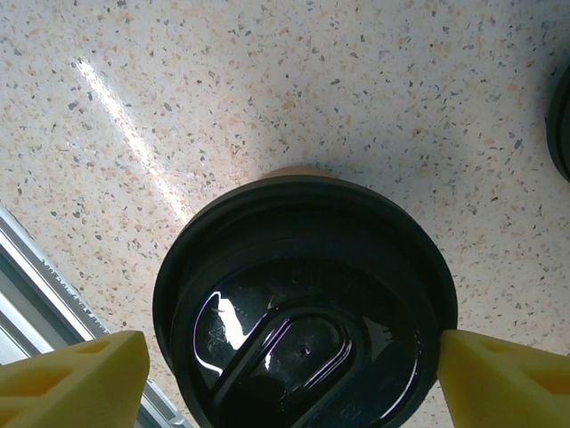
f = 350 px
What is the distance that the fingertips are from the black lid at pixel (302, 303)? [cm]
About 1.6 centimeters.

